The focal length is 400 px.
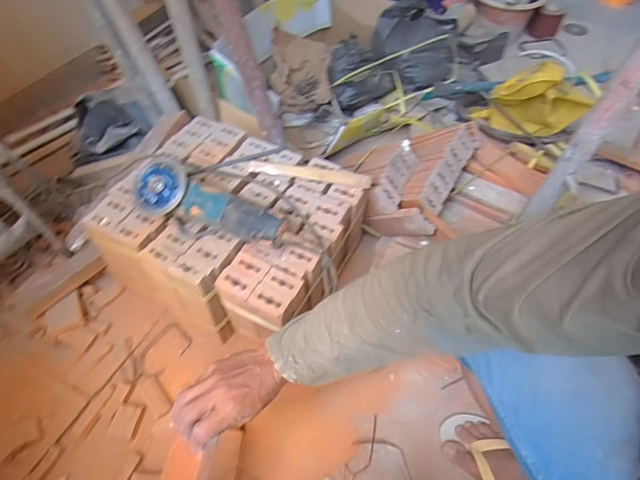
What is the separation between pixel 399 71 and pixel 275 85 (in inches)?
14.92

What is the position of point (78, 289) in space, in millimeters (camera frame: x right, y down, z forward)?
(-518, 106, 857)

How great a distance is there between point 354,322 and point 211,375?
0.18 m

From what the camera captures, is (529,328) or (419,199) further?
(419,199)

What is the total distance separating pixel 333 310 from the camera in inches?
18.02

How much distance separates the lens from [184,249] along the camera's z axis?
679 millimetres

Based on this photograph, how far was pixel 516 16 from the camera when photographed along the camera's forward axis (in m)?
1.40

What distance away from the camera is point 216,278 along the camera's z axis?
666 millimetres

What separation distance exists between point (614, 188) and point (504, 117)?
0.36 meters

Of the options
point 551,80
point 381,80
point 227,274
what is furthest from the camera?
point 381,80

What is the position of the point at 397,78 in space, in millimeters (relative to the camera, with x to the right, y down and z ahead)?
(234, -487, 1205)

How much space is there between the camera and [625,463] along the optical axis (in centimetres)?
41.3

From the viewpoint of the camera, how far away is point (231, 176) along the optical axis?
77.0 centimetres

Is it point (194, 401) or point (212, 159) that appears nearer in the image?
point (194, 401)

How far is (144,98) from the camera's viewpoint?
0.98 m

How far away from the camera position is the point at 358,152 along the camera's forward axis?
106.1 centimetres

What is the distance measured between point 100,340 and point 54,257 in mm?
257

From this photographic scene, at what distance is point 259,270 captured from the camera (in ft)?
2.18

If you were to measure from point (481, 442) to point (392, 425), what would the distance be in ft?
0.50

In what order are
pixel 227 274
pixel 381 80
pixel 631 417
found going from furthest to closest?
1. pixel 381 80
2. pixel 227 274
3. pixel 631 417

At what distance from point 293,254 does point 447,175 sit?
1.350 ft

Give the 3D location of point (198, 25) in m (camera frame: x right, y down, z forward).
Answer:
(-0.385, -0.680, 1.265)

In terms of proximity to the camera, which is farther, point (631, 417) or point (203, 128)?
point (203, 128)
